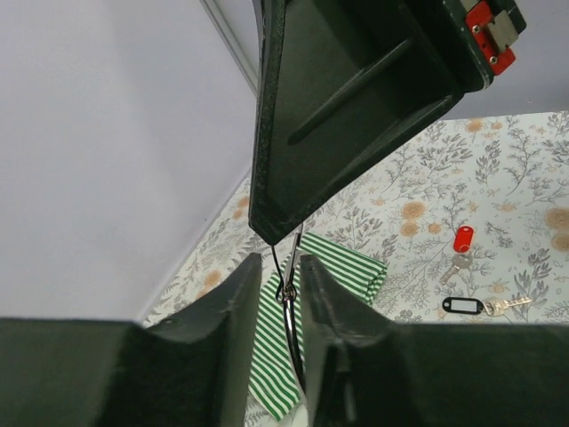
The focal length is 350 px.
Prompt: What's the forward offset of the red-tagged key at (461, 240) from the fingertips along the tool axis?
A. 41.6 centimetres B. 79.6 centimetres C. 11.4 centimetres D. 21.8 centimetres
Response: D

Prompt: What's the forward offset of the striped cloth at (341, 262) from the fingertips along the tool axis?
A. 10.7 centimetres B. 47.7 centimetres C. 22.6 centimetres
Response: C

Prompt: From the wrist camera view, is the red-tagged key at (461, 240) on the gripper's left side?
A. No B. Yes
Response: A

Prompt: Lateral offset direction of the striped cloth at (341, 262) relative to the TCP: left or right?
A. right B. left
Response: A

